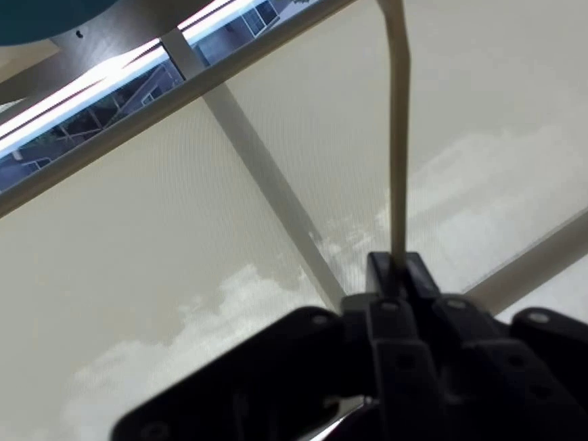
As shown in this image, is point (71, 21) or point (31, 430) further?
point (31, 430)

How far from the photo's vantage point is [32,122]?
1092 millimetres

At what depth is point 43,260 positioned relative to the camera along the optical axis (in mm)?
1014

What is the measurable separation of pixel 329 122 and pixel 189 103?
0.293 m

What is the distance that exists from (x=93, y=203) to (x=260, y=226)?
34.3 cm

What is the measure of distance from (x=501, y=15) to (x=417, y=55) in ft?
0.645

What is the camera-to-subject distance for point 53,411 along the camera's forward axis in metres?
1.030

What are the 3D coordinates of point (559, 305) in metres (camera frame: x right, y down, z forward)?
(0.596, 0.191, 1.104)

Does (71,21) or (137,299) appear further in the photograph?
(137,299)

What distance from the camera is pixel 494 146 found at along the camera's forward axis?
42.01 inches

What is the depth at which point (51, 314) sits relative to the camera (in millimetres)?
1018

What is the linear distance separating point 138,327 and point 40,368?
0.213 m

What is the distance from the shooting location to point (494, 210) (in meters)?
1.080

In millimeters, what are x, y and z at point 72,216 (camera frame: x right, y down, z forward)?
(-450, -7, 1016)

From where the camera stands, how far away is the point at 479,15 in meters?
1.042

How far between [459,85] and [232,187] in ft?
1.727

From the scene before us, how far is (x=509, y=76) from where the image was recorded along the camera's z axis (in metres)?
1.054

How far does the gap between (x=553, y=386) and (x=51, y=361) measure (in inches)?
43.83

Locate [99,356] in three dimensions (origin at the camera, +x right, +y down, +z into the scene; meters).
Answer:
(-0.403, 0.282, 1.033)

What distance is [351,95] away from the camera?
1049mm
